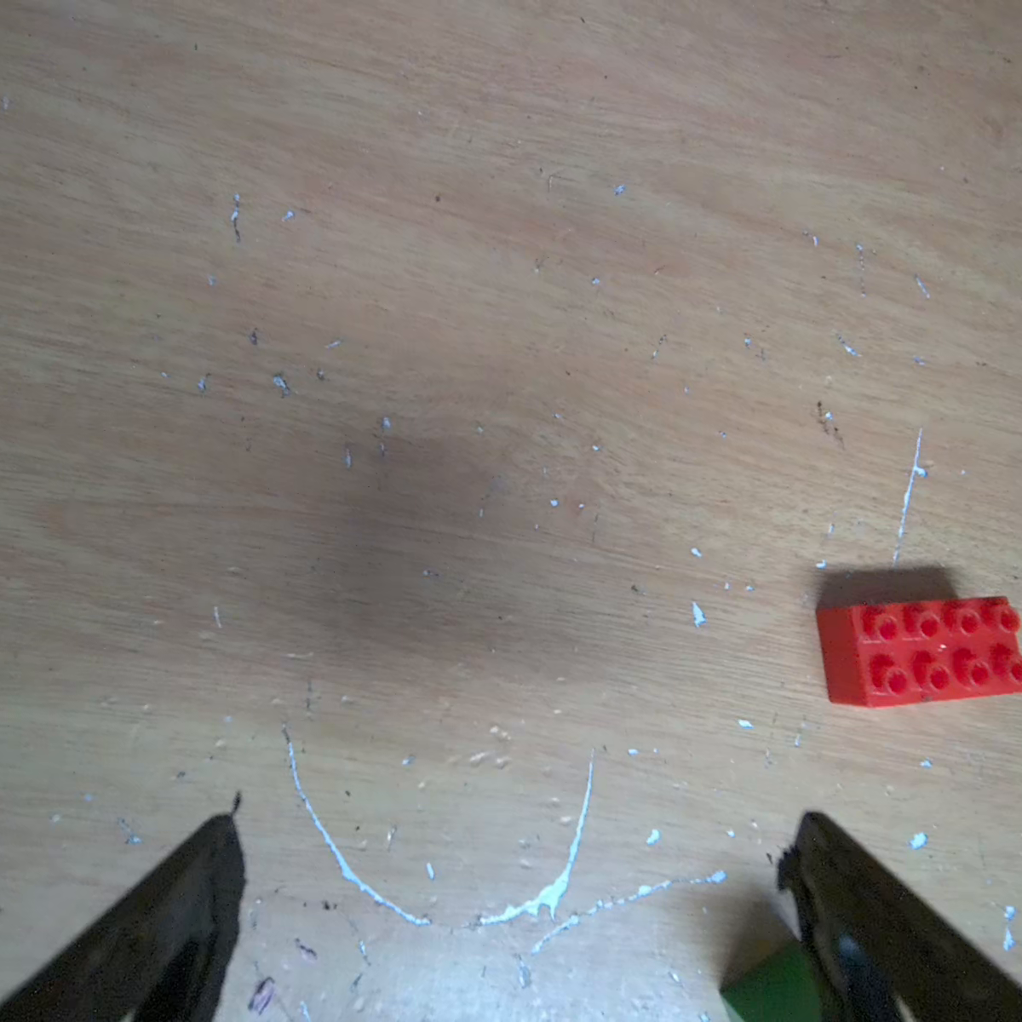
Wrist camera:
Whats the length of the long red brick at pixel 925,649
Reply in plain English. Lengthwise, the long red brick at pixel 925,649 comes in at around 6.8 cm.
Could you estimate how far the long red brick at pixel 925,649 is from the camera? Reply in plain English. Seen from the camera, the long red brick at pixel 925,649 lies at a depth of 19.8 cm.
